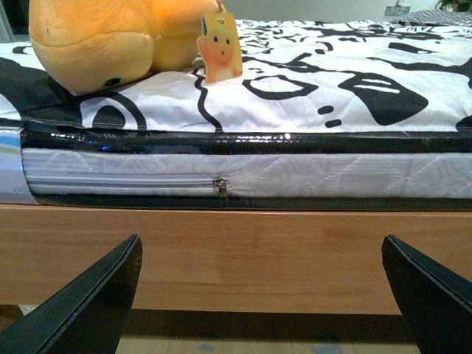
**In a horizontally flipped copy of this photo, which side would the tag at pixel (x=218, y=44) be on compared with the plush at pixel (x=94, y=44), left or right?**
left

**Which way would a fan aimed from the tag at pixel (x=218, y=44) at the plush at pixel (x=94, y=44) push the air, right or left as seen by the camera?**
left

